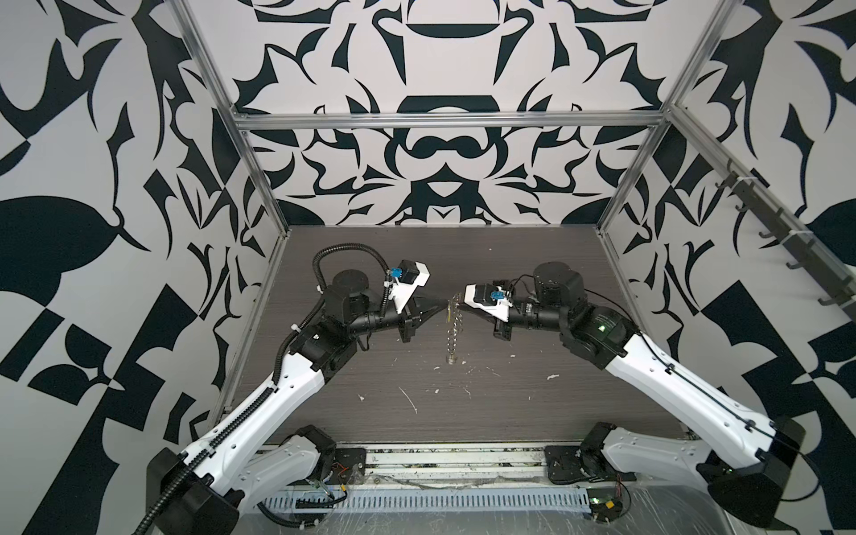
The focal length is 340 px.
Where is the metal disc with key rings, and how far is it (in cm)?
(454, 326), 65.0 cm
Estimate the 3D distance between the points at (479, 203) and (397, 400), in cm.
70.9
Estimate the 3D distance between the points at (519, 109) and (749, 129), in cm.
50.4
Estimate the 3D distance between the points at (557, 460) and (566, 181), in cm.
82.5
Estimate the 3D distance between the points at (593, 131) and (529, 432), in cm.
85.1
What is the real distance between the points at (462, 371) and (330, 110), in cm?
80.3
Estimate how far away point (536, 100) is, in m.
0.92
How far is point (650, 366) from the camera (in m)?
0.46
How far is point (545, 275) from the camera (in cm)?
51.8
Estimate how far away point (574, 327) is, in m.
0.54
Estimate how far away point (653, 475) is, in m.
0.56
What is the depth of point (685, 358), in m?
0.89
